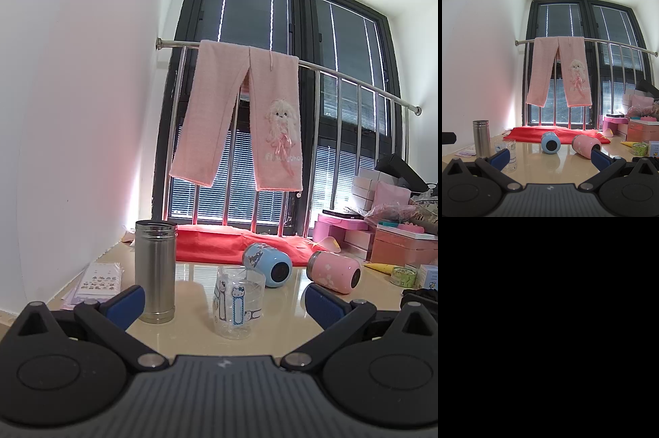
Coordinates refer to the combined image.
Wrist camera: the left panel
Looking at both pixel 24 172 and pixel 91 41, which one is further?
pixel 91 41

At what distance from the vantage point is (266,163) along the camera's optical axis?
1002 mm

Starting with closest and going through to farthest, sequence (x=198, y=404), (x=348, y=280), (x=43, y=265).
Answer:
(x=198, y=404) → (x=43, y=265) → (x=348, y=280)

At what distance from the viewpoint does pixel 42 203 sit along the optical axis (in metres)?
0.33

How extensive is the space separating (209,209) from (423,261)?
2.969ft

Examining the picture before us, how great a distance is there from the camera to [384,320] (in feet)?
0.25

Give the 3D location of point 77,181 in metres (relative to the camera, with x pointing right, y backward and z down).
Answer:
(-0.296, -0.464, -0.080)

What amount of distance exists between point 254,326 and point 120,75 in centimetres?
71.1

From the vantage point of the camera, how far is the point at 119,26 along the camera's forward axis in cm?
47.6

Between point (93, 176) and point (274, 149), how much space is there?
70.9cm

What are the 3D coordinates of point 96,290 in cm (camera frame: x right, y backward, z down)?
(-23.0, -41.9, 13.1)

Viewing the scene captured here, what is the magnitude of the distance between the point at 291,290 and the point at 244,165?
724 millimetres

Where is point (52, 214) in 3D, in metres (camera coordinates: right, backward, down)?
(-0.290, -0.367, -0.009)

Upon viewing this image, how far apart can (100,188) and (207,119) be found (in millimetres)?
538

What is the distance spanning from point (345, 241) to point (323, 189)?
34.4 cm

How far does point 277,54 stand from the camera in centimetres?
97.6

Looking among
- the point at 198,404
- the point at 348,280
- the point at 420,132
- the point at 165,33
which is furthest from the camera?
the point at 420,132

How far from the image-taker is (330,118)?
1.18m

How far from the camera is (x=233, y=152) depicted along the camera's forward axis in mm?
1075

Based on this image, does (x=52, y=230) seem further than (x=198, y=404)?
Yes

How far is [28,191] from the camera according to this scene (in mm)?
290

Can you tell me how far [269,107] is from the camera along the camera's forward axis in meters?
0.98

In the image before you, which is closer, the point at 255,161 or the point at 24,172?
the point at 24,172
